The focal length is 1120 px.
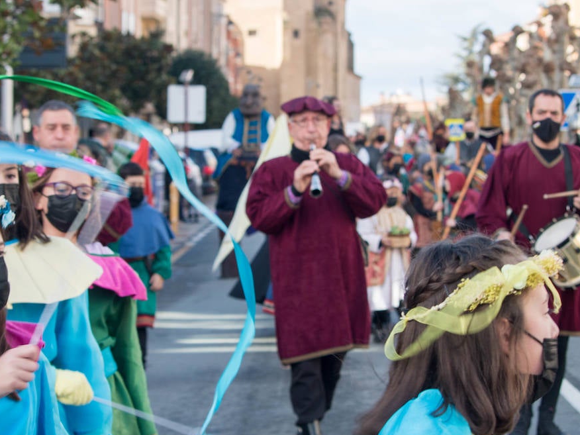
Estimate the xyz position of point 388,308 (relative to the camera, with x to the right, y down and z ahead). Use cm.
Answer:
(93, 86, 1051)

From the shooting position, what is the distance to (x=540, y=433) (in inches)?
252

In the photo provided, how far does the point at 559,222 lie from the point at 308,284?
4.91 feet

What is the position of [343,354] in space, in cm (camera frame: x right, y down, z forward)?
(29, 74, 609)

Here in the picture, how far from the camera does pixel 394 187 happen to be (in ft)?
34.8

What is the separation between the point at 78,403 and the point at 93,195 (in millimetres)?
1230

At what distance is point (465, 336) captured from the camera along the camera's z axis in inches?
101

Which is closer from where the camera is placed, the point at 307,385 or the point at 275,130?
the point at 307,385

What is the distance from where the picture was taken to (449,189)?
12124 millimetres

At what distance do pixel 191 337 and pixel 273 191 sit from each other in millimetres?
4634

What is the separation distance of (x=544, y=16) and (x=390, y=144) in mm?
21826

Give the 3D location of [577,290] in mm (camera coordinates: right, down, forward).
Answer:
(1624, 416, 6364)

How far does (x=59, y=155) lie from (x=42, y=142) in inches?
118

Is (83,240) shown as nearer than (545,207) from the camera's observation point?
Yes

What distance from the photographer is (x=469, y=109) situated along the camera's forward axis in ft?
127

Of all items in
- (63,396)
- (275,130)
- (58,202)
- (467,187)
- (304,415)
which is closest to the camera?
(63,396)

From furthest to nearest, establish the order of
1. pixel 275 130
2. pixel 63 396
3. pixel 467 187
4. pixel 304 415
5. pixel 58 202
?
pixel 467 187 → pixel 275 130 → pixel 304 415 → pixel 58 202 → pixel 63 396

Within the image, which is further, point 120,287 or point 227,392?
point 227,392

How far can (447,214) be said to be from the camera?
12343 mm

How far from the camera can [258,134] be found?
12.9 meters

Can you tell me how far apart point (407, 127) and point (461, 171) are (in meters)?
33.5

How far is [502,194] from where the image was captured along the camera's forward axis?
6.64 m

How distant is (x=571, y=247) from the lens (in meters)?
6.20
